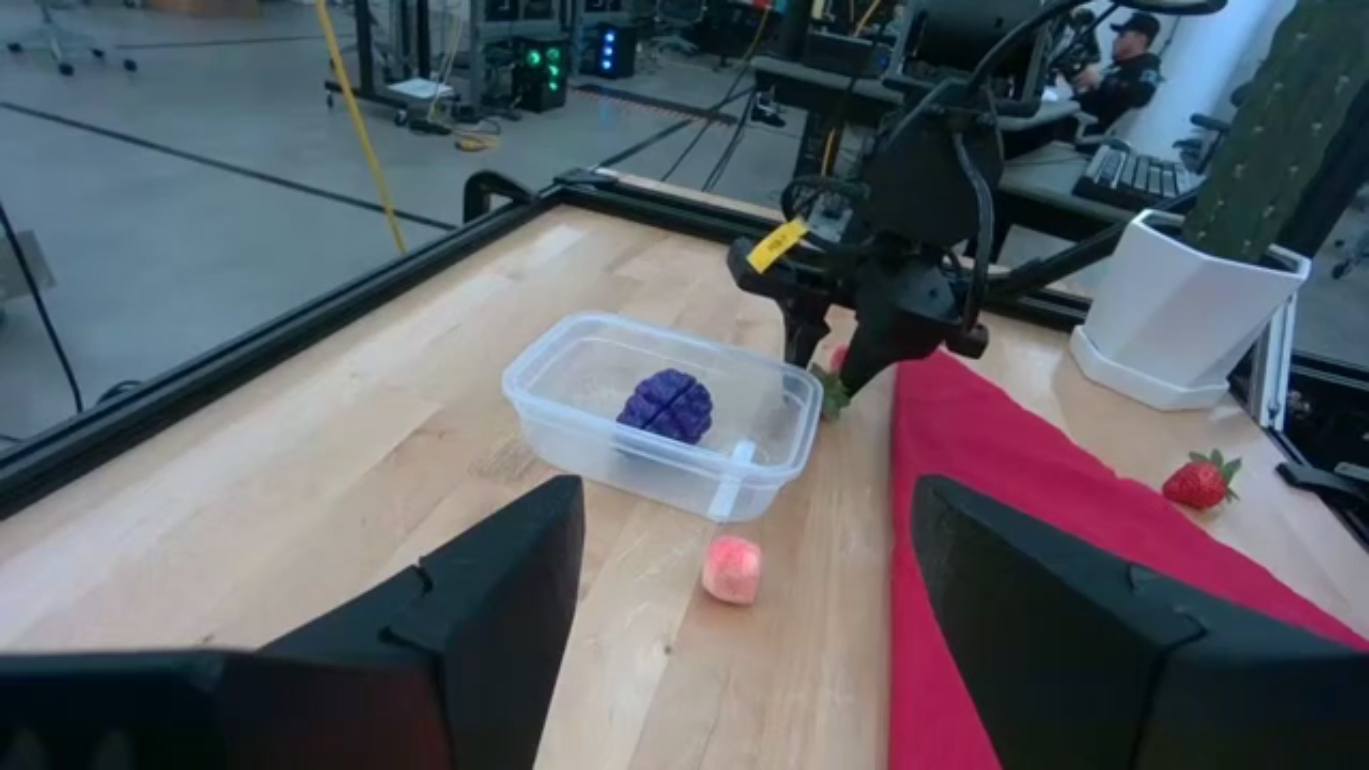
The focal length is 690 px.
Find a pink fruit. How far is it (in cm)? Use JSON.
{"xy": [734, 555], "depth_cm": 32.8}
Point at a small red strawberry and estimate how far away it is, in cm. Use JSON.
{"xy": [1194, 488], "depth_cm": 47.1}
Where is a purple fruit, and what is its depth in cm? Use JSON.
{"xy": [668, 407], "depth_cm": 39.8}
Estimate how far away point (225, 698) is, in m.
0.04
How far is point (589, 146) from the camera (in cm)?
396.0
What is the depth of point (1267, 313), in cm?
55.3
